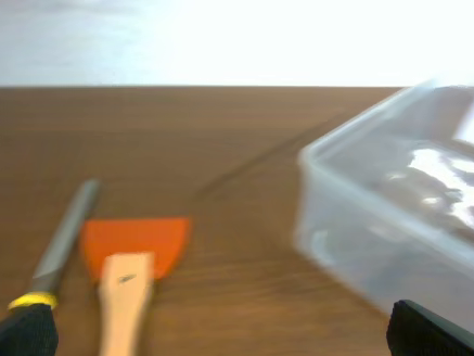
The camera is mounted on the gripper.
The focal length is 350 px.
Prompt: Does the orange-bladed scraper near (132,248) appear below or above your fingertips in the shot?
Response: above

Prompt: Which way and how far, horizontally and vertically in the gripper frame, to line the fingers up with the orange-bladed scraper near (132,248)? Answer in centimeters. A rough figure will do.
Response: left 8 centimeters, down 10 centimeters

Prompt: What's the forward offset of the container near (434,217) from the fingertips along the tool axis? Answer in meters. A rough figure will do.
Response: about 0.25 meters

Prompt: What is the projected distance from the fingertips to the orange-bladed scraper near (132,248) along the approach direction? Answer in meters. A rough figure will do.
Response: about 0.18 meters

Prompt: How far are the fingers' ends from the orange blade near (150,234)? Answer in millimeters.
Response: about 234 millimeters

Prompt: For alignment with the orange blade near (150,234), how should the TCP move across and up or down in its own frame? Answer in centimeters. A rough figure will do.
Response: left 7 centimeters, down 10 centimeters

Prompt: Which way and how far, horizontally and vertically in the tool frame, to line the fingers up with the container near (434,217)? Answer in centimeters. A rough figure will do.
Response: right 22 centimeters, down 11 centimeters

